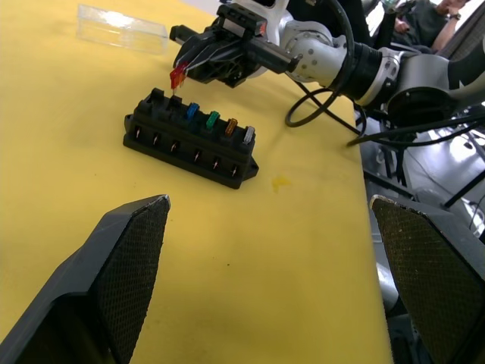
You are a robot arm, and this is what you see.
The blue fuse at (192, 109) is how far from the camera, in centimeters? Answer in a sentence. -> The blue fuse at (192, 109) sits 23 centimeters from the camera.
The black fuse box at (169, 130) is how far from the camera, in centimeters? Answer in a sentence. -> The black fuse box at (169, 130) sits 22 centimeters from the camera.
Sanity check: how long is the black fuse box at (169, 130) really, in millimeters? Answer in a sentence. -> In the real world, the longest dimension of the black fuse box at (169, 130) is about 104 millimeters.
